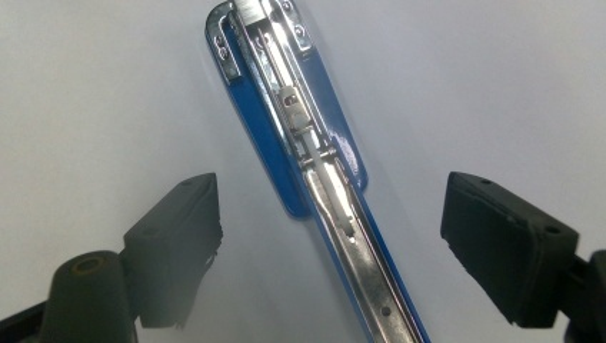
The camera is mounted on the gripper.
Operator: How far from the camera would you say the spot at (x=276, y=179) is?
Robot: 6.6 inches
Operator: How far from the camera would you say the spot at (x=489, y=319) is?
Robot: 6.5 inches
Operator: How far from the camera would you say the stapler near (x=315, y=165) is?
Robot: 5.8 inches
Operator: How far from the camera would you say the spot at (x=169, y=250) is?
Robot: 2.5 inches
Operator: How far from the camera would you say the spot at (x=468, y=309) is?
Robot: 6.5 inches
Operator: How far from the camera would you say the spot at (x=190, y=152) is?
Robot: 7.1 inches
